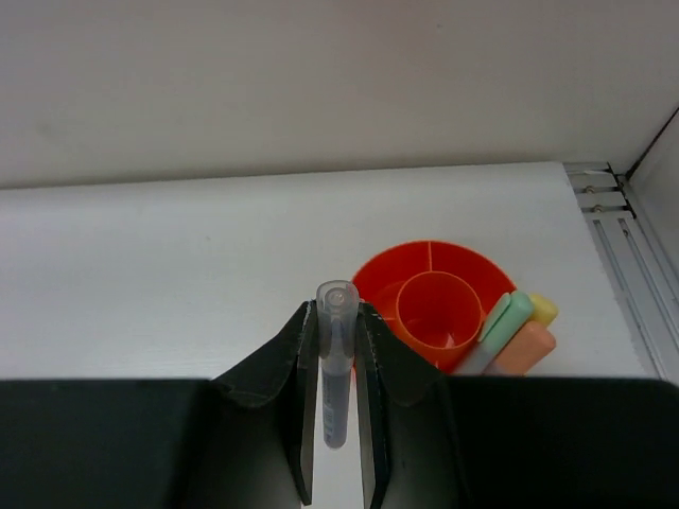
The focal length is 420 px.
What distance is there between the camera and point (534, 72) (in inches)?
16.67

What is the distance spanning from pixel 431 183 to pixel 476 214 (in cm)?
6.7

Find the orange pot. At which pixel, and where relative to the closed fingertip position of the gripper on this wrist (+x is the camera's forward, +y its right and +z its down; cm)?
(432, 302), offset (19.9, 8.0, 2.1)

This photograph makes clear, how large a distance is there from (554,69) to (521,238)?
0.580 feet

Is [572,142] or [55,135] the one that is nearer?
[55,135]

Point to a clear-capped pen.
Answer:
[336,366]

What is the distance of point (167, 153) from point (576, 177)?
0.513 m

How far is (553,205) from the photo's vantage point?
489mm

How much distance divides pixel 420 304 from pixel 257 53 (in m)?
0.280

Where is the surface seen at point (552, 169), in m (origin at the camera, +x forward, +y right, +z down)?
(0.516, 0.269, -0.104)

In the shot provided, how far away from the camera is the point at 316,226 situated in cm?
48.6

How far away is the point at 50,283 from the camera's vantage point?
0.461 m

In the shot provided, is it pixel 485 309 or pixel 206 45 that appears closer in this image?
pixel 485 309

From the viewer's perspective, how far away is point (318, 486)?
35.1 centimetres

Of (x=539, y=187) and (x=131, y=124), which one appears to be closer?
(x=131, y=124)

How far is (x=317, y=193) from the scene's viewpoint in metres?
0.510

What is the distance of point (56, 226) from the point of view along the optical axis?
50.2 centimetres

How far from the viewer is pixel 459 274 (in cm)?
36.3

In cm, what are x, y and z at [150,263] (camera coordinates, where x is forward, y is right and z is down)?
(47.0, -20.9, 1.2)
